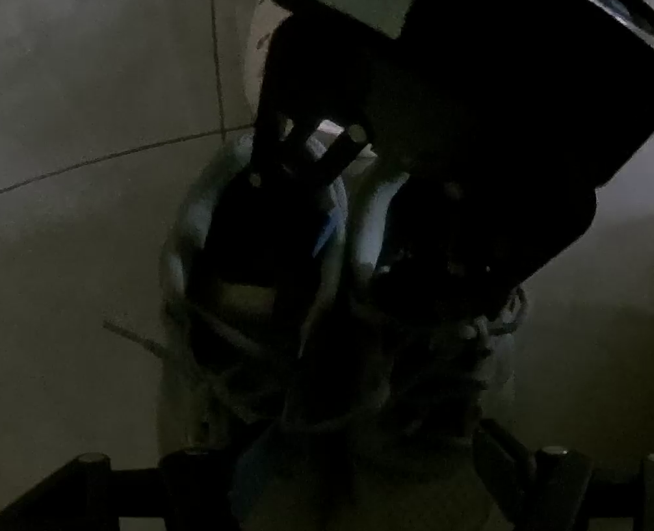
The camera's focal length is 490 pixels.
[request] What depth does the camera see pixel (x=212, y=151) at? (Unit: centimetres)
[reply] 31.3 centimetres.
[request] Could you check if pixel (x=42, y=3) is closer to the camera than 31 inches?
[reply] Yes.
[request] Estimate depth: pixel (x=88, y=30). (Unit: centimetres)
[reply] 33.6 centimetres.
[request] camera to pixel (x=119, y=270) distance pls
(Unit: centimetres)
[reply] 29.0 centimetres.
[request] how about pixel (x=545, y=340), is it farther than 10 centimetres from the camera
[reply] Yes.
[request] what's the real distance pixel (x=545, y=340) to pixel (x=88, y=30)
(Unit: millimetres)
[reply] 435 millimetres.
